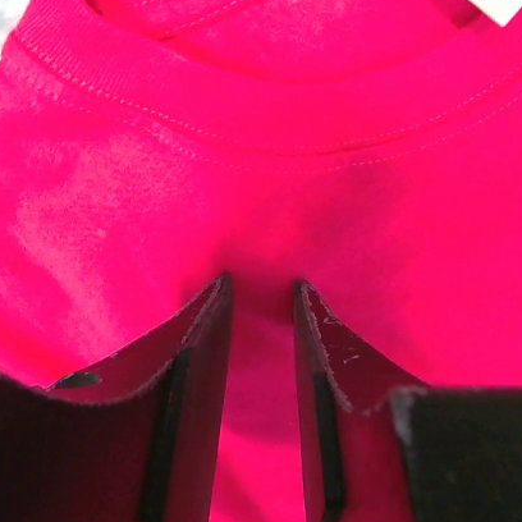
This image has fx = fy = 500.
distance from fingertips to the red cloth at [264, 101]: 2 in
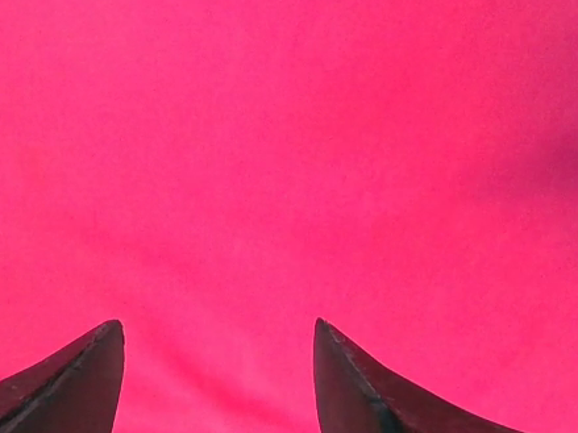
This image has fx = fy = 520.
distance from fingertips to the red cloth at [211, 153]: 5 in
